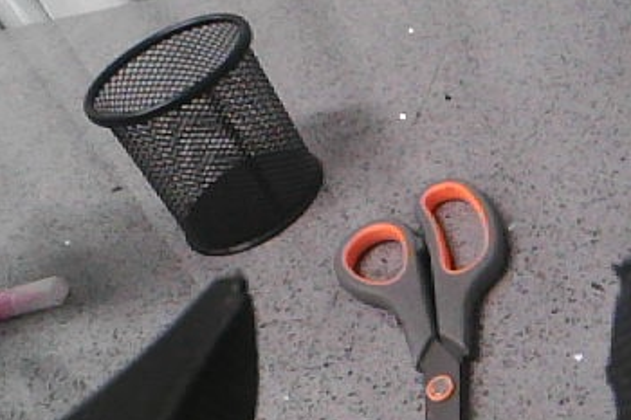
Operator: How far from the tips of my gripper is the scissors located at (437, 291) in centimetres?
Robot: 25.6 centimetres
